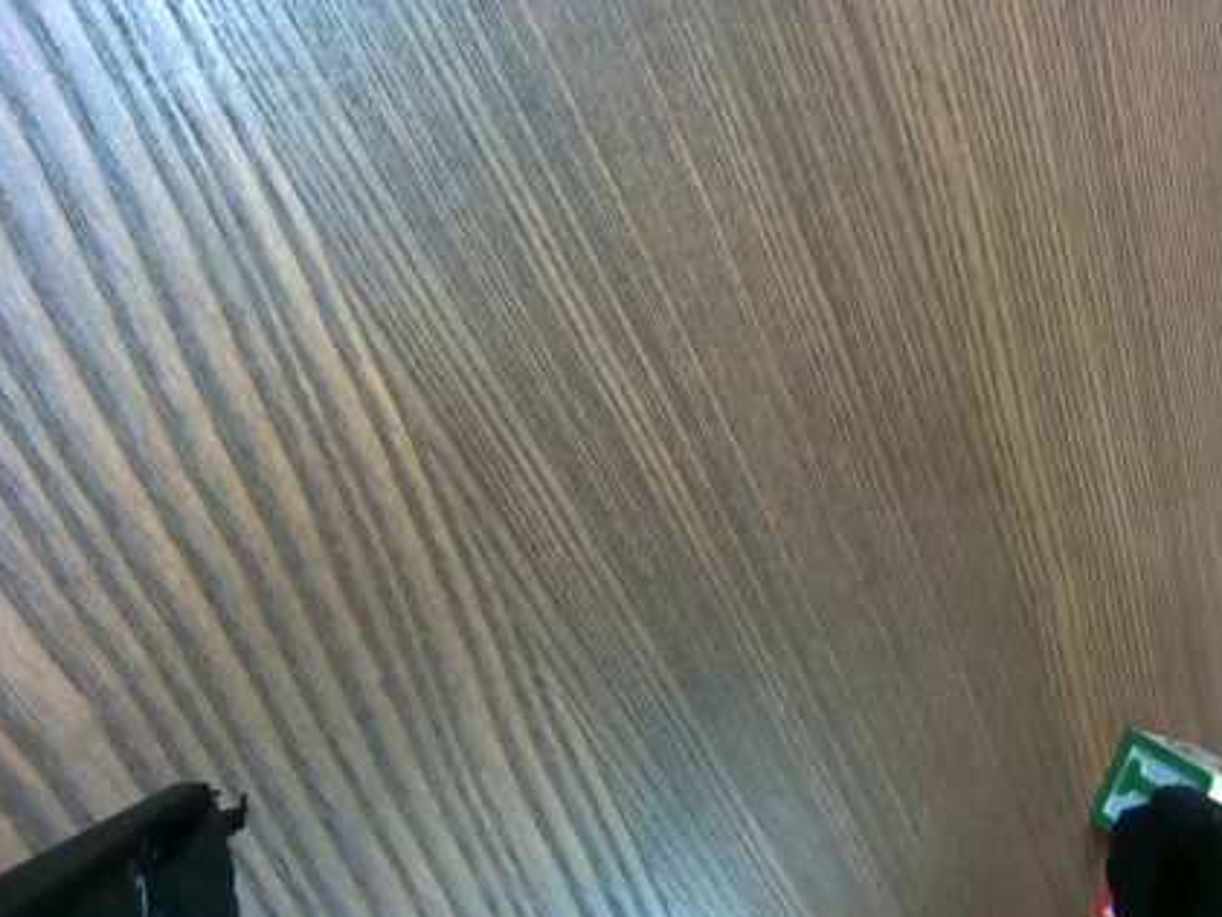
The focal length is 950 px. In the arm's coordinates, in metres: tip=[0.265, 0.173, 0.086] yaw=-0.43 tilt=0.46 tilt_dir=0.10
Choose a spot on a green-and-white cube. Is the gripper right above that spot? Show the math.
Green-and-white cube: pixel (1159, 761)
Where the gripper would land: (485, 563)
Error right in the picture: about 0.186 m
Error up in the picture: about -0.077 m
Picture right, in the arm's axes = (cos(yaw), sin(yaw)) = (cos(-0.43), sin(-0.43)) = (0.909, -0.417)
Picture up, in the arm's axes = (-sin(yaw), cos(yaw)) = (0.417, 0.909)
Move = error right * picture right + error up * picture up = 0.186 * (0.909, -0.417) + (-0.077) * (0.417, 0.909) = (0.137, -0.148) m
New position = tip + move = (0.265, 0.173) + (0.137, -0.148) = (0.402, 0.025) m
Distance to move = sqrt(0.137^2 + (-0.148)^2) = 0.202 m
Lined up (within 0.02 m)? 0.202 >= 0.02, so no
